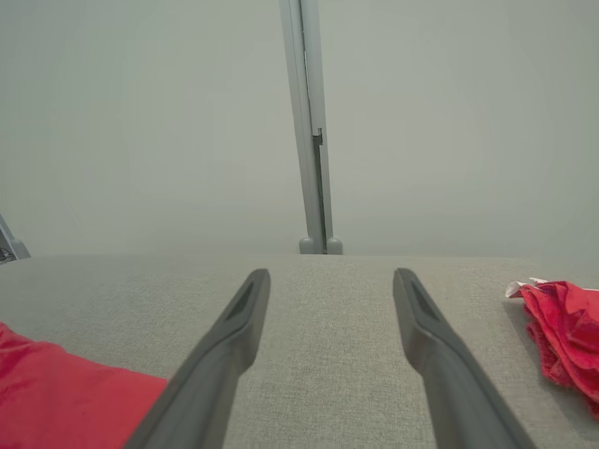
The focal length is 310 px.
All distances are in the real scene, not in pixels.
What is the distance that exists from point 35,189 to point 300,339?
1.03 meters

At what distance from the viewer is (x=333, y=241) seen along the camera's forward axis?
77.9 cm

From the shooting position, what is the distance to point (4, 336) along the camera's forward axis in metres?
0.27

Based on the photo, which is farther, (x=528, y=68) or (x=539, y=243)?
(x=539, y=243)

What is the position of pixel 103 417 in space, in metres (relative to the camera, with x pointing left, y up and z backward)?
(0.133, -0.130, -0.203)

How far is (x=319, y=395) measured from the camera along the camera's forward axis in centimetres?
22.9

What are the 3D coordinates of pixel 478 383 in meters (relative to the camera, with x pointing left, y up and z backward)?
(-0.038, -0.034, -0.060)

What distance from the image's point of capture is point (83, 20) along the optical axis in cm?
71.4

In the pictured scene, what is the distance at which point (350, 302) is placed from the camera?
1.092 ft

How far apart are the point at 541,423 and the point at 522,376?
0.131 feet

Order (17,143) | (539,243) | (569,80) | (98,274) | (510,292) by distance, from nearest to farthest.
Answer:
(510,292), (98,274), (569,80), (539,243), (17,143)

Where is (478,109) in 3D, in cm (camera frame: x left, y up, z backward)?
(-34.9, 22.6, -58.8)

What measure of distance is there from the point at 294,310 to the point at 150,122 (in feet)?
2.16

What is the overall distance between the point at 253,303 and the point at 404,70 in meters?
0.64

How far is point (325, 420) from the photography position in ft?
0.69

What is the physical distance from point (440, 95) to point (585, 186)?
0.36 m

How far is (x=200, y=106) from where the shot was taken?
0.73m

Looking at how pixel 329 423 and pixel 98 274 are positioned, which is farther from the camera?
pixel 98 274

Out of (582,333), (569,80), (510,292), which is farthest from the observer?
(569,80)

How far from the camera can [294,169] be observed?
73.8cm

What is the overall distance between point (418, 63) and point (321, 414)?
618 millimetres

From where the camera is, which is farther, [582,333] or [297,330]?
[297,330]

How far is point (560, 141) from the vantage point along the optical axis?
569mm
